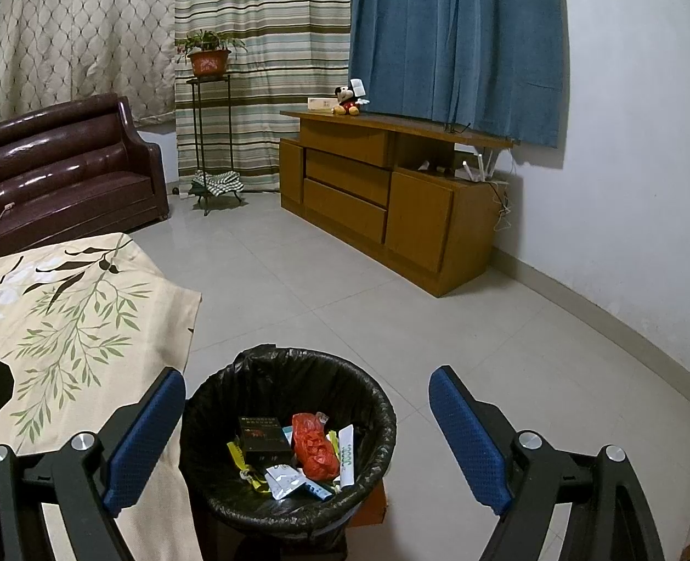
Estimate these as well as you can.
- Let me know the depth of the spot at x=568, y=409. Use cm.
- ~91.7 cm
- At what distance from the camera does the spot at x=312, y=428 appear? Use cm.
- ~39.5 cm
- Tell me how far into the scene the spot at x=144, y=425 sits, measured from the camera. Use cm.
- ~7.3 cm
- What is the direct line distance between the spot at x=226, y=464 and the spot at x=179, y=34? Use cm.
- ~287.7 cm
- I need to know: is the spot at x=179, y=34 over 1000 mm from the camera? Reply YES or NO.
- YES
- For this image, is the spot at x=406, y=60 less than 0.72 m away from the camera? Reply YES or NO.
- NO
